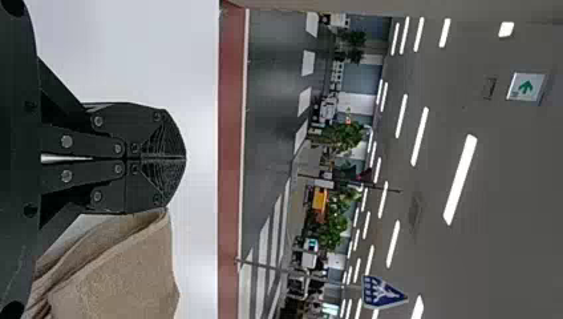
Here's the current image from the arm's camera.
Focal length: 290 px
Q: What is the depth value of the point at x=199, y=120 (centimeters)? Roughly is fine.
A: 48 cm
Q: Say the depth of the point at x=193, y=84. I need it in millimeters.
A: 440 mm
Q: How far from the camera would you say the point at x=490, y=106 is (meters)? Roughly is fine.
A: 3.35 m
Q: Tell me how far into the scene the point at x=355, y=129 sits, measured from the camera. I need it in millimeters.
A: 9620 mm
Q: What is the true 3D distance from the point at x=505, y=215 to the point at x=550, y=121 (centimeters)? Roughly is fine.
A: 95 cm
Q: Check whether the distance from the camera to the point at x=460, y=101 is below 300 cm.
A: No
